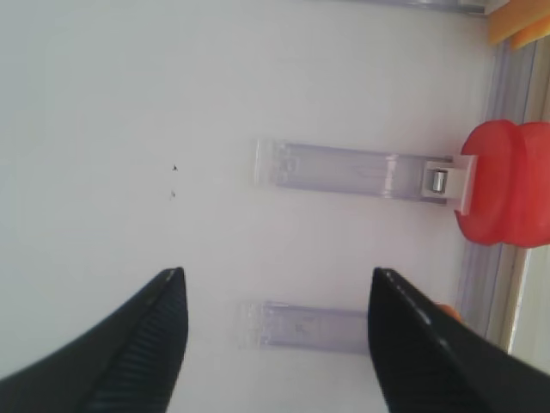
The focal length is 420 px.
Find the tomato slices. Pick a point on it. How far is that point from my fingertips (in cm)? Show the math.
Where the fingertips would meet: pixel (279, 284), depth ≈ 12.1 cm
Tomato slices: pixel (508, 184), depth ≈ 23.9 cm
Forward = object depth − fingertip depth = 23.9 − 12.1 = 11.8 cm
Right of the fingertips ≈ 13.0 cm
Down from the fingertips ≈ -2.9 cm
Distance = √(forward² + right² + down²) = √(11.8² + 13.0² + (-2.9)²) = 17.8 cm
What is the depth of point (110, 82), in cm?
31.4
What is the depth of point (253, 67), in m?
0.312
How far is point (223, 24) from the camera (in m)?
0.309
